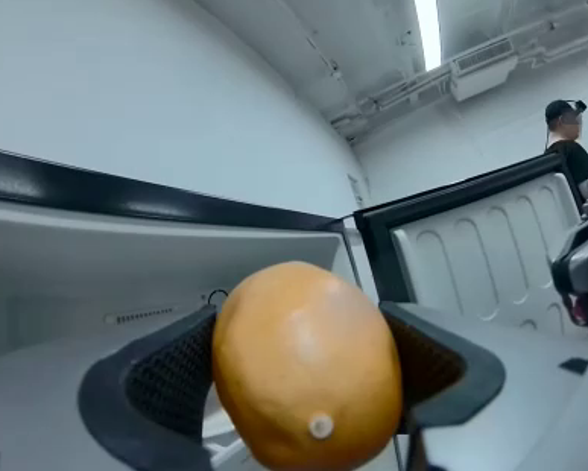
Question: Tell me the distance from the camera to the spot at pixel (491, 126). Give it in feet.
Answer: 8.3

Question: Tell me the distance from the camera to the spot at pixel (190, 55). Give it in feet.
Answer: 3.7

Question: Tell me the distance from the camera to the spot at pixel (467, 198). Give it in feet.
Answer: 1.0

